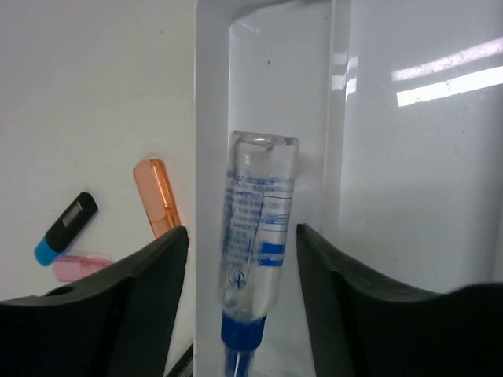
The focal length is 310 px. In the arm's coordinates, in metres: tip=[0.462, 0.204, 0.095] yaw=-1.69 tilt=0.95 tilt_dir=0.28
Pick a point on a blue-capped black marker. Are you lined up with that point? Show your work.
Blue-capped black marker: pixel (79, 212)
Where the gripper would land if lowered vertically: (290, 217)
Error right in the picture ≈ -0.205 m
Error up in the picture ≈ -0.002 m
Picture right, in the arm's axes = (cos(yaw), sin(yaw)) = (cos(-1.69), sin(-1.69)) = (-0.119, -0.993)
Picture up, in the arm's axes = (-sin(yaw), cos(yaw)) = (0.993, -0.119)
Move = error right × picture right + error up × picture up = -0.205 × (-0.119, -0.993) + (-0.002) × (0.993, -0.119) = (0.022, 0.204) m
New position = tip + move = (0.462, 0.204) + (0.022, 0.204) = (0.484, 0.408) m
Length of the move = √(0.022² + 0.204²) = 0.205 m
Lined up (within 0.02 m)? 0.205 ≥ 0.02, so no
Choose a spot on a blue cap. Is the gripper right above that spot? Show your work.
Blue cap: pixel (44, 254)
Where the gripper would land if lowered vertically: (290, 217)
Error right in the picture ≈ -0.267 m
Error up in the picture ≈ -0.049 m
Picture right, in the arm's axes = (cos(yaw), sin(yaw)) = (cos(-1.69), sin(-1.69)) = (-0.119, -0.993)
Picture up, in the arm's axes = (-sin(yaw), cos(yaw)) = (0.993, -0.119)
Move = error right × picture right + error up × picture up = -0.267 × (-0.119, -0.993) + (-0.049) × (0.993, -0.119) = (-0.017, 0.271) m
New position = tip + move = (0.462, 0.204) + (-0.017, 0.271) = (0.445, 0.475) m
Length of the move = √((-0.017)² + 0.271²) = 0.272 m
Lined up (within 0.02 m)? 0.272 ≥ 0.02, so no
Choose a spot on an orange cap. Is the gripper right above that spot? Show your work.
Orange cap: pixel (151, 176)
Where the gripper would land if lowered vertically: (290, 217)
Error right in the picture ≈ -0.109 m
Error up in the picture ≈ 0.029 m
Picture right, in the arm's axes = (cos(yaw), sin(yaw)) = (cos(-1.69), sin(-1.69)) = (-0.119, -0.993)
Picture up, in the arm's axes = (-sin(yaw), cos(yaw)) = (0.993, -0.119)
Move = error right × picture right + error up × picture up = -0.109 × (-0.119, -0.993) + 0.029 × (0.993, -0.119) = (0.042, 0.105) m
New position = tip + move = (0.462, 0.204) + (0.042, 0.105) = (0.504, 0.309) m
Length of the move = √(0.042² + 0.105²) = 0.113 m
Lined up (within 0.02 m)? 0.113 ≥ 0.02, so no
